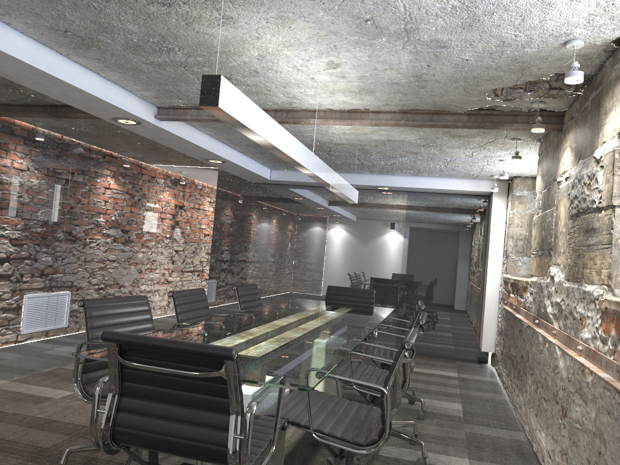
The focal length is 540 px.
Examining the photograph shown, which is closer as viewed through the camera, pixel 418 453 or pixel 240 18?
pixel 240 18

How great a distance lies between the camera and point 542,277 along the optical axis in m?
3.63

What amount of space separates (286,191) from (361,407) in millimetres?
4832

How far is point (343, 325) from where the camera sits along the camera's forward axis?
337 cm

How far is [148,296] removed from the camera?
5.88m

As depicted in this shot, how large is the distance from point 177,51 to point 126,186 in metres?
2.76

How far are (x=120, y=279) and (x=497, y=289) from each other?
4.08m

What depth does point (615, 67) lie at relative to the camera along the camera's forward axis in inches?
90.7

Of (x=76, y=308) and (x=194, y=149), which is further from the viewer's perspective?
(x=194, y=149)

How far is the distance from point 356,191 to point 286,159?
2064 mm

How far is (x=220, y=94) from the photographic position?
188 centimetres

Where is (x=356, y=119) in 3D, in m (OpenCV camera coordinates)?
(0.33, -0.78, 3.73)

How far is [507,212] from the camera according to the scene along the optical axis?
6.06 m

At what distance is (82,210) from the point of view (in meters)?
4.71

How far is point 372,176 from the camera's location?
6.48 m

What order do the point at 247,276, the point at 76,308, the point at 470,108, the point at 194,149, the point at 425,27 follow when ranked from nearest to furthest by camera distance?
the point at 425,27, the point at 470,108, the point at 76,308, the point at 194,149, the point at 247,276

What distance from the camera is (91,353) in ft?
6.47

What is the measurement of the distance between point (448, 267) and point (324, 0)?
4.93 metres

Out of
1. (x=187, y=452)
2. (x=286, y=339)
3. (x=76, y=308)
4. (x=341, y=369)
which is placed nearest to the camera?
(x=187, y=452)

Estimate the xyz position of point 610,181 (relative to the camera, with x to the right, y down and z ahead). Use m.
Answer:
(1.25, -0.21, 2.23)

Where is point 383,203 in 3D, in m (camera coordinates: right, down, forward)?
(0.94, -0.37, 6.84)

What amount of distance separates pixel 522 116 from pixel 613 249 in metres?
1.52

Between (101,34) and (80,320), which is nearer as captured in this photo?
(101,34)
